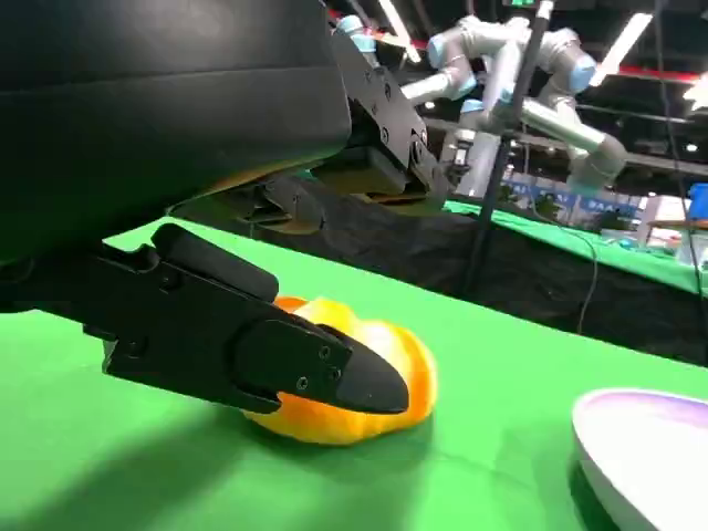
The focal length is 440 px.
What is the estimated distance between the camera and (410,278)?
0.941 m

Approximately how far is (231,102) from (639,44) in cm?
654.4

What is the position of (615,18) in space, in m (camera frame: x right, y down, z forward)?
(2.944, -2.880, 4.960)

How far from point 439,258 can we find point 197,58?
87.3cm

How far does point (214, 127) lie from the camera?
0.064 meters

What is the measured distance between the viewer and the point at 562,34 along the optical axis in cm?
159.4

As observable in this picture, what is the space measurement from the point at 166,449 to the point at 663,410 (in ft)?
0.821

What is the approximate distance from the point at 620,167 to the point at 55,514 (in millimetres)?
1660

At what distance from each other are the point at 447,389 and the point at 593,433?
0.079 meters

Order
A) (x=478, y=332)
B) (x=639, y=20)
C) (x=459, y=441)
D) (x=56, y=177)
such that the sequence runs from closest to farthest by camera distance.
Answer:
1. (x=56, y=177)
2. (x=459, y=441)
3. (x=478, y=332)
4. (x=639, y=20)

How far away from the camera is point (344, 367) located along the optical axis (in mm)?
128

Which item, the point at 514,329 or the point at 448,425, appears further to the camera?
the point at 514,329

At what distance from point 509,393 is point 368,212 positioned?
2.364ft

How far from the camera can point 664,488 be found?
0.183 metres

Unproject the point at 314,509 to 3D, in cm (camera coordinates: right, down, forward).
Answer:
(-1.4, 7.8, 13.8)

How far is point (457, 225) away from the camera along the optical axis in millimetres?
894

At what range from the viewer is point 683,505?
0.175m

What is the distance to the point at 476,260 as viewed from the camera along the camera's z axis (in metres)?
0.872

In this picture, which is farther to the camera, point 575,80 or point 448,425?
point 575,80

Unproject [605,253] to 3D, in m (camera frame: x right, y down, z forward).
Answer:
(0.474, -0.025, 0.837)

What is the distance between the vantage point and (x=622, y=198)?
520.8cm

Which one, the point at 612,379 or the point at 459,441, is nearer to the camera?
the point at 459,441

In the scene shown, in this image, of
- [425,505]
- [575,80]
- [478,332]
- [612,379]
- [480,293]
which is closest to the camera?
[425,505]
